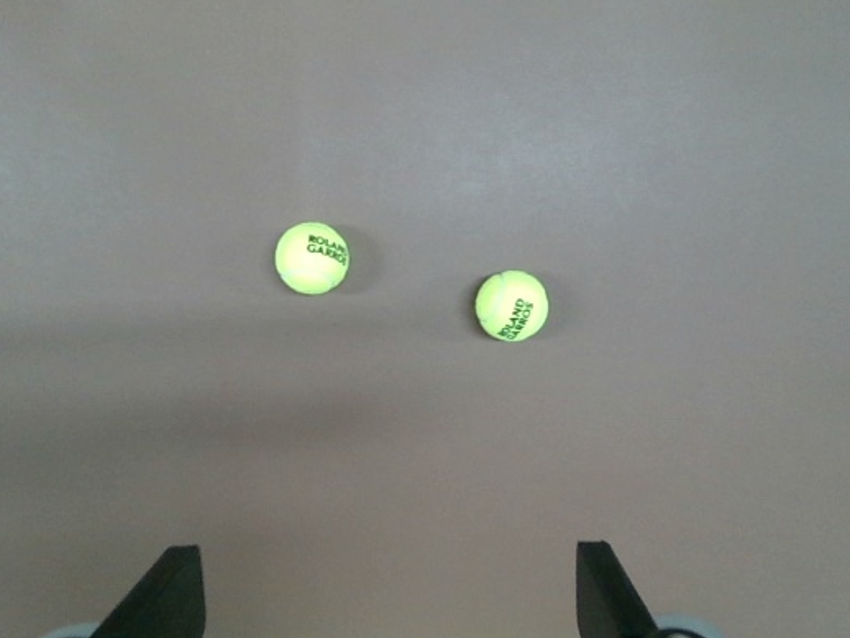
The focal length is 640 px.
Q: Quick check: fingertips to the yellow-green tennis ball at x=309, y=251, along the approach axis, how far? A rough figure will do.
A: I'd say 424 mm.
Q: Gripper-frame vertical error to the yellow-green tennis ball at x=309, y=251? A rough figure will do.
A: It's 77 mm up in the gripper's frame.
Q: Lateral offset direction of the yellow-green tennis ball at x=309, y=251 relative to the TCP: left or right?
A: For the yellow-green tennis ball at x=309, y=251, it's left.
